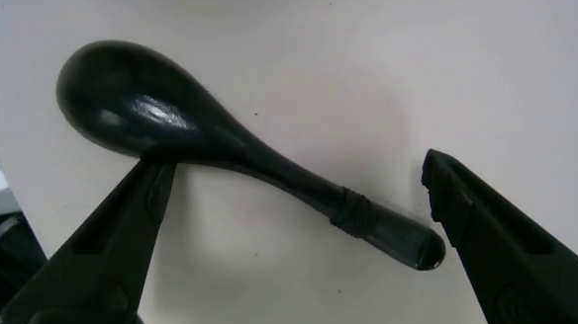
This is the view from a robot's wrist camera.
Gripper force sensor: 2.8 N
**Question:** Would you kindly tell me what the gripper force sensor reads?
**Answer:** The gripper force sensor reads 2.8 N.

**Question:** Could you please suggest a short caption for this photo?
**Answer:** Black spoon-like object between gripper fingers

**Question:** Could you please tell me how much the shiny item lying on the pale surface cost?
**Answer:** Sorry, the photo can't show its price.

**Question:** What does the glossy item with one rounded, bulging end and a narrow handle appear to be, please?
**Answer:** It looks like a black spoon.

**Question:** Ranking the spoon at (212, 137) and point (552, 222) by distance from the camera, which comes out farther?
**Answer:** Point (552, 222)

